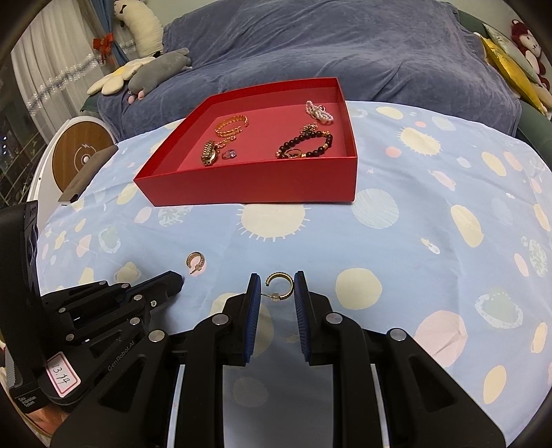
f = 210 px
range to the spot at pixel x=122, y=97 (inches):
33
true distance the spot at pixel x=227, y=71 to the spot at pixel x=199, y=225 (inches):
33
front-most of the spot at pixel x=258, y=294, the spot at pixel x=236, y=98:
spot at pixel x=258, y=294
distance from camera to the spot at pixel x=227, y=71 (inches):
28
measured distance the spot at pixel x=258, y=294 to the spot at pixel x=236, y=243 (inches):
3
the spot at pixel x=199, y=225 vs the spot at pixel x=425, y=316 closest:
spot at pixel x=425, y=316
